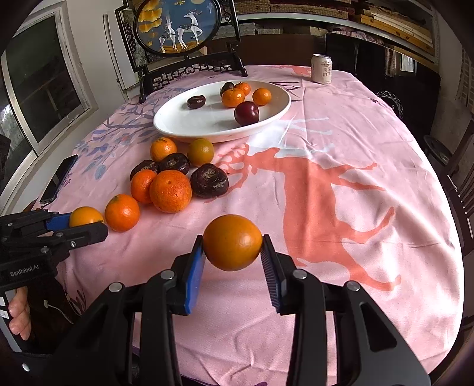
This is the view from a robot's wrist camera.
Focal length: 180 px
1. Would the orange near 231,239 make it through a 60 millimeters-wide passage? Answer yes or no.
yes
2. Could you estimate how far the drink can is from the camera? (Unit: mm) Roughly is fine.
377
3. What's the range from the camera to the white plate? (Unit: mm) Roughly is fine.
304
